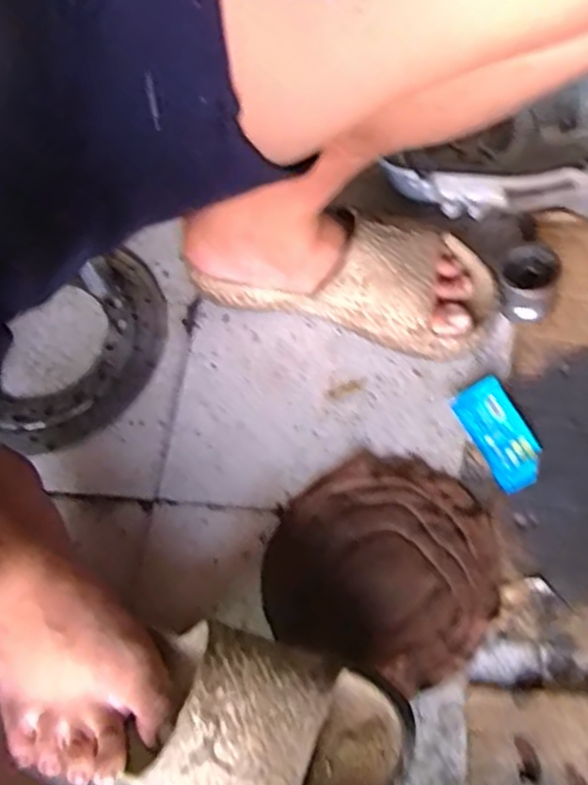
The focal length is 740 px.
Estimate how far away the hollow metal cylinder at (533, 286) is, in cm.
61.9
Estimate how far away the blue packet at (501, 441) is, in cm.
57.8
